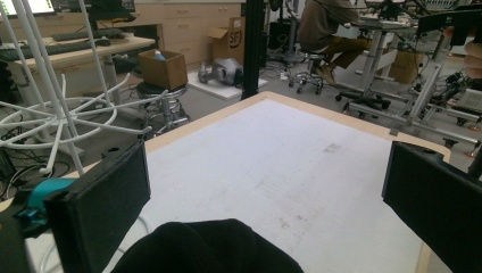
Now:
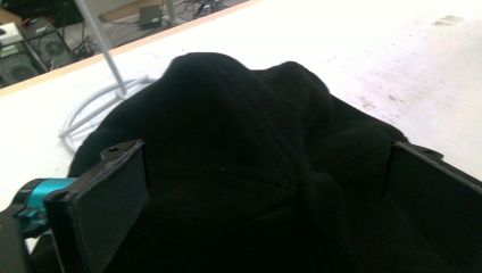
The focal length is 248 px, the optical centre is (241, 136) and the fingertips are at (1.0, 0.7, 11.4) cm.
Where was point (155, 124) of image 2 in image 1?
out of view
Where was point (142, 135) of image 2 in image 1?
out of view
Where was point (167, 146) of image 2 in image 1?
out of view
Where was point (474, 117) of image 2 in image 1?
[348, 231]
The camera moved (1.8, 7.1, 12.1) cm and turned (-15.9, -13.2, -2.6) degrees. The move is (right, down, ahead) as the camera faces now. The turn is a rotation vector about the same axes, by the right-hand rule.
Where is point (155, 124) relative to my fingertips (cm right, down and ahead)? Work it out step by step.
Same point in image 1: out of view, so can't triangulate
Estimated depth ~ 15.5 cm
Right of the camera = (x - centre x) * depth / focal length = (155 - 241) * 15.5 / 248 = -5.4 cm
Down from the camera = (y - centre y) * depth / focal length = (124 - 136) * 15.5 / 248 = -0.8 cm
Offset = (right, down, depth) - fingertips = (-5.4, -0.8, 15.5) - (1.0, 0.7, 11.4) = (-6.4, -1.5, 4.1) cm
Would the fingertips close on that exact spot? no
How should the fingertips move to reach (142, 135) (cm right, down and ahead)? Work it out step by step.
Same point in image 1: out of view, so can't triangulate
Estimated depth ~ 15.5 cm
Right of the camera = (x - centre x) * depth / focal length = (142 - 241) * 15.5 / 248 = -6.2 cm
Down from the camera = (y - centre y) * depth / focal length = (135 - 136) * 15.5 / 248 = -0.1 cm
Offset = (right, down, depth) - fingertips = (-6.2, -0.1, 15.5) - (1.0, 0.7, 11.4) = (-7.2, -0.8, 4.1) cm
Would the fingertips close on that exact spot? no
